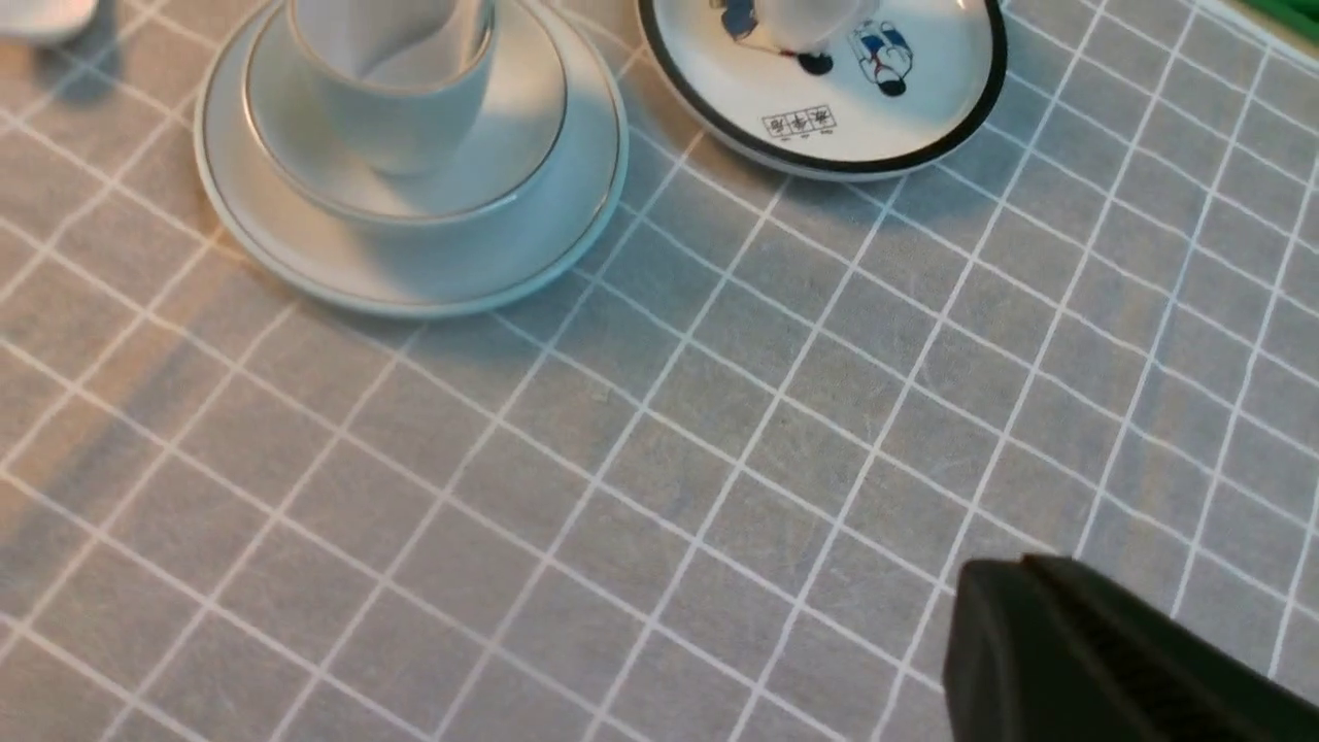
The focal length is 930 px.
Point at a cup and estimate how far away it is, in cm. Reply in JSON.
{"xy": [396, 53], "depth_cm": 35.5}
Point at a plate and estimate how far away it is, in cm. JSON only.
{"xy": [849, 114], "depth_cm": 46.8}
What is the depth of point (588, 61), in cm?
43.7
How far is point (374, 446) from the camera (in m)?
0.38
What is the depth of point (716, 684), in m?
0.37
